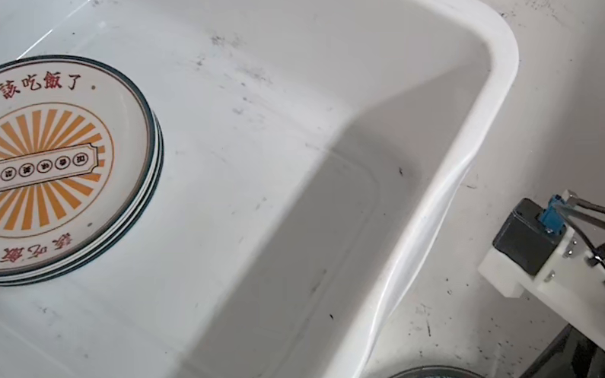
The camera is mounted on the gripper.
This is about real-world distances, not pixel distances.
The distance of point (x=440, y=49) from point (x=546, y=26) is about nine inches.
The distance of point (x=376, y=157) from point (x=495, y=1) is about nine inches.
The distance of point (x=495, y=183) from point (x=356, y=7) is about seven inches.
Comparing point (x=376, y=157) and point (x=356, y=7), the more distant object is point (x=376, y=157).
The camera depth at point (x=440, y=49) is thirteen inches.
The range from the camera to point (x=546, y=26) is nineteen inches.
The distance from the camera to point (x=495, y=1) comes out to twenty inches.
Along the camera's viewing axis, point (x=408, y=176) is seventeen inches out.
